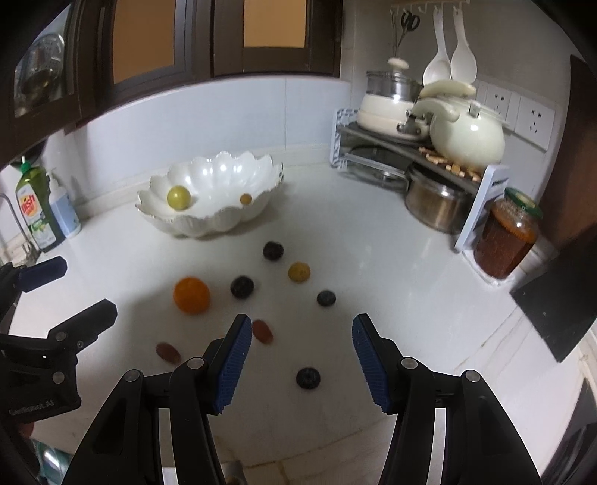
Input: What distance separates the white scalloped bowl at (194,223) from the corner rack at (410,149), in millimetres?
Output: About 402 millimetres, straight-line.
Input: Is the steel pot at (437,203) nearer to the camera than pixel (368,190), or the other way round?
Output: The steel pot at (437,203).
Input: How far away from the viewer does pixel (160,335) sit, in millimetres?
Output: Its depth is about 224 millimetres.
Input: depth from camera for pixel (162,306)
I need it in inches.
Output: Pixel (162,306) sits about 10.0 inches away.
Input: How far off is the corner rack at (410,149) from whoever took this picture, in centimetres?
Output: Somewhere near 37.4 centimetres.
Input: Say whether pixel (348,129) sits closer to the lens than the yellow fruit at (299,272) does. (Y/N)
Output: N.
